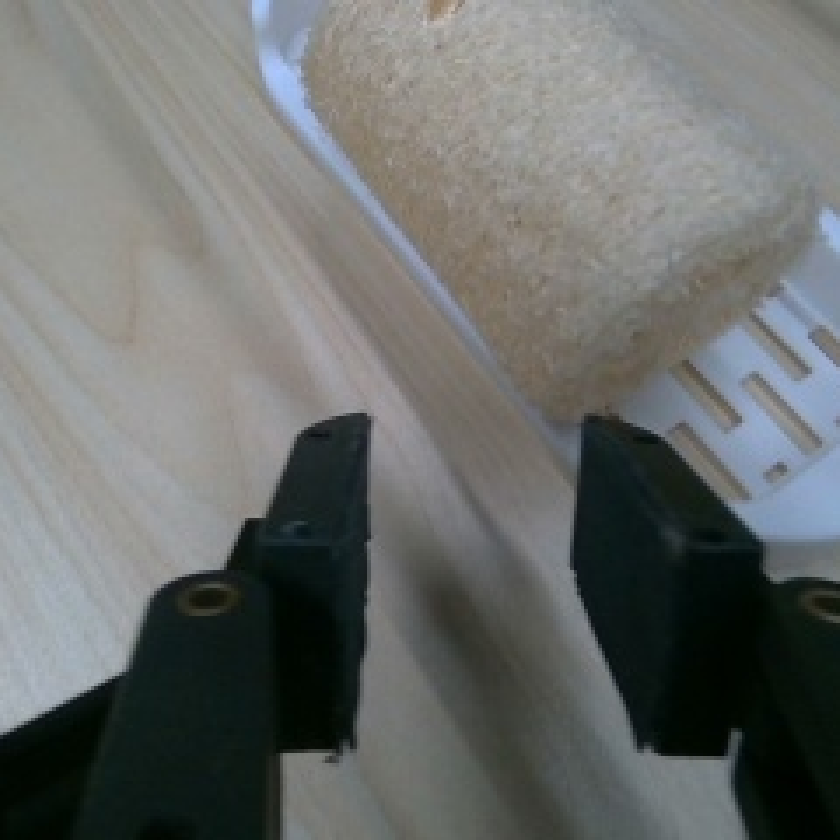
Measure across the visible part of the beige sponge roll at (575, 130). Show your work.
Real span ≈ 4.5 cm
Opposite edges: (418, 246), (666, 64)
Span in pixels = sqrt((666 - 418)^2 + (246 - 64)^2) = 308 px
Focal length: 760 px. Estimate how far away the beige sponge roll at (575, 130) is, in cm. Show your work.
Distance = focal length * real span / span in pixels = 760 * 4.5 / 308 = 11.1 cm
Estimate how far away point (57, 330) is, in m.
0.147
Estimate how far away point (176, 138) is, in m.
0.167
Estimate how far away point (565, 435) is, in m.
0.136
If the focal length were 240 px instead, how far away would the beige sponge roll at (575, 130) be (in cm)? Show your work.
Distance = focal length * real span / span in pixels = 240 * 4.5 / 308 = 3.5 cm
